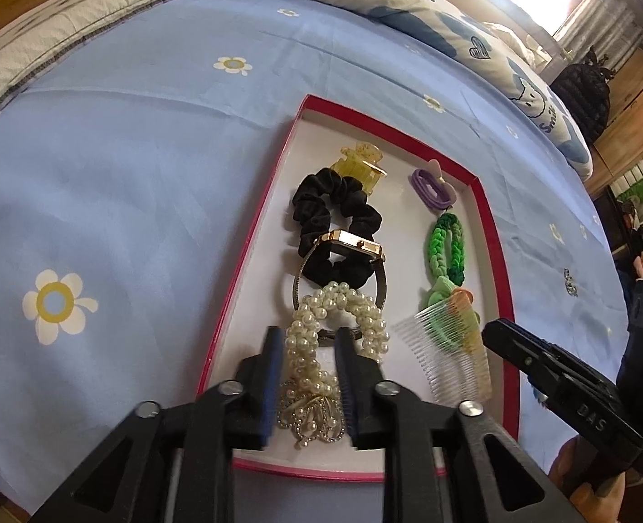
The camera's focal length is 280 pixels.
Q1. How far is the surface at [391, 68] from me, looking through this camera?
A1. around 39.8 centimeters

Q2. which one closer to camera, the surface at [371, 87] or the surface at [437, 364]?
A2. the surface at [437, 364]

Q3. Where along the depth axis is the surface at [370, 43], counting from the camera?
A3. around 43.5 centimeters

